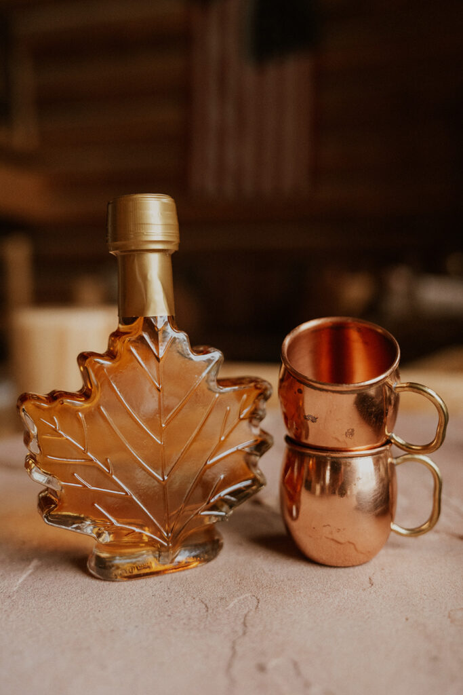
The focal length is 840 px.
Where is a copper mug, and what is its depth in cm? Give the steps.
Location: (346, 387)
Opposite edges: (283, 345), (439, 445)
Size in pixels = sqrt((439 - 283)**2 + (445 - 345)**2) = 185 px
Physical size ~ 8.1 cm
Depth = focal length * physical size / size in pixels = 840 * 8.1 / 185 = 36.8 cm
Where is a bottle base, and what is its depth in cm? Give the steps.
Location: (152, 558)
Opposite edges: (88, 568), (222, 546)
Size in pixels = sqrt((222 - 88)**2 + (568 - 546)**2) = 136 px
Physical size ~ 5.9 cm
Depth = focal length * physical size / size in pixels = 840 * 5.9 / 136 = 36.4 cm
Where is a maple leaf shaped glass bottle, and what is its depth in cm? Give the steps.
Location: (146, 423)
Opposite edges: (143, 575), (148, 195)
Size in pixels = sqrt((148 - 143)**2 + (575 - 195)**2) = 380 px
Physical size ~ 16.7 cm
Depth = focal length * physical size / size in pixels = 840 * 16.7 / 380 = 36.9 cm
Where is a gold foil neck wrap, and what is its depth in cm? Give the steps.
Location: (142, 223)
Opposite edges: (108, 224), (177, 223)
Size in pixels = sqrt((177 - 108)**2 + (224 - 223)**2) = 69 px
Physical size ~ 2.9 cm
Depth = focal length * physical size / size in pixels = 840 * 2.9 / 69 = 35.3 cm
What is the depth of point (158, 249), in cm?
34.7
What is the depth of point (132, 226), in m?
0.34
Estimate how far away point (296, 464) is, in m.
0.37
